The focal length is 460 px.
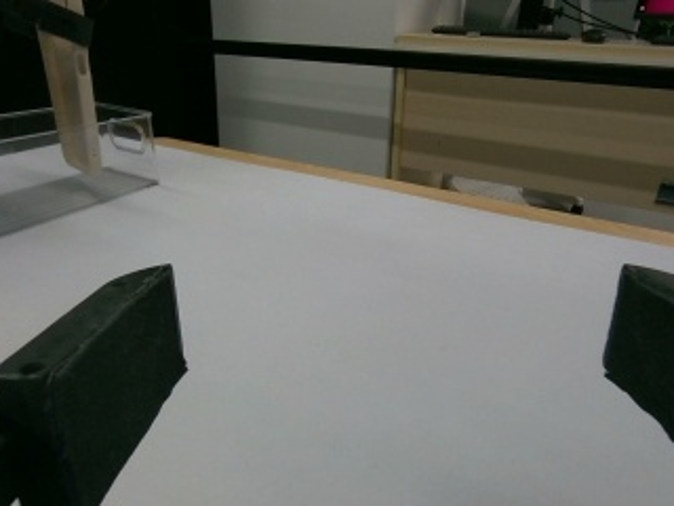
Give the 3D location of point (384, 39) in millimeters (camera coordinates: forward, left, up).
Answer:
(1420, -149, 668)

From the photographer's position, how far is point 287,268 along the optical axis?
0.333 metres

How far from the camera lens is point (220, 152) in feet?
2.239

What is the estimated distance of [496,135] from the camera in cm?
142.4

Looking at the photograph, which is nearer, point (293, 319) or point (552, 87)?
point (293, 319)

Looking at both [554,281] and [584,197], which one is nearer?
[554,281]

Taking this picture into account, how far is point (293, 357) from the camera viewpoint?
247mm

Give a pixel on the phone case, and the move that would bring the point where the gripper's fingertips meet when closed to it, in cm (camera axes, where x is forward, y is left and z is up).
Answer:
[74, 95], offset (31.8, 25.6, 15.3)

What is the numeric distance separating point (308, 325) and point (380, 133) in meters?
1.384

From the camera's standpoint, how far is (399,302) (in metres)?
0.295

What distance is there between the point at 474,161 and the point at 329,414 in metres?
1.413

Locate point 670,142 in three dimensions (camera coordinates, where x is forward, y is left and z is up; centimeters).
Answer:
(119.4, -89.8, 29.8)

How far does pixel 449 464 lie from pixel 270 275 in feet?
0.594

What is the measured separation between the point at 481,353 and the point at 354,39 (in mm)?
1413

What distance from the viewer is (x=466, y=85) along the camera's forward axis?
4.593 feet

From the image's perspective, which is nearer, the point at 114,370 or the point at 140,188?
the point at 114,370

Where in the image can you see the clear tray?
[13, 190]

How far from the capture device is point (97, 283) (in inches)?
12.32

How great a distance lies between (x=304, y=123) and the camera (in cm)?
169.7
